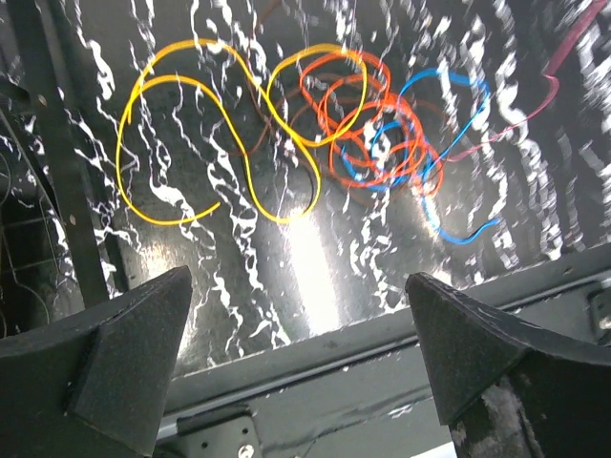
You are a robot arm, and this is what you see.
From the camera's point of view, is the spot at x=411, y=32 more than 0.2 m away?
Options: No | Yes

Yes

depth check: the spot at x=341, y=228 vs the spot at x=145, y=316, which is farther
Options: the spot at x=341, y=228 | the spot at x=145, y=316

the spot at x=341, y=228

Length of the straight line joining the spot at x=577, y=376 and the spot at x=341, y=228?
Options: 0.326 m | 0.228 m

0.326 m

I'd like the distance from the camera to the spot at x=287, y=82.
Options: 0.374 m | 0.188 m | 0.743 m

0.374 m

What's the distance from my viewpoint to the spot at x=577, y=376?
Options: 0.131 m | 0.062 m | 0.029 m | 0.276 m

0.062 m

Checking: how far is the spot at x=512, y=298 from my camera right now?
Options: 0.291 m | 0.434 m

0.434 m

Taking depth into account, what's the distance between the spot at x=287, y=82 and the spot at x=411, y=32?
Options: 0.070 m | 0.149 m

0.149 m

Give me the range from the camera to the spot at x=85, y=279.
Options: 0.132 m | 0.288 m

0.288 m

